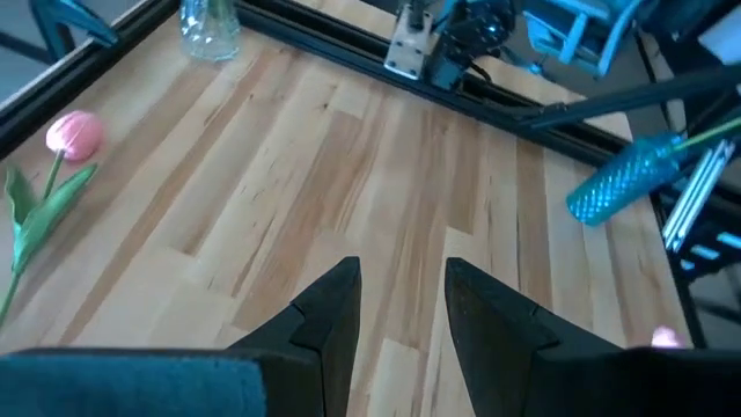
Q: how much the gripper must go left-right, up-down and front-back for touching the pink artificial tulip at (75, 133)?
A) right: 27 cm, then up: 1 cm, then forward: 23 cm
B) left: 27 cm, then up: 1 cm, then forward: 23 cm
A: B
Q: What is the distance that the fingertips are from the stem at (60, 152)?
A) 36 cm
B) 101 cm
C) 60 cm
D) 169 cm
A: A
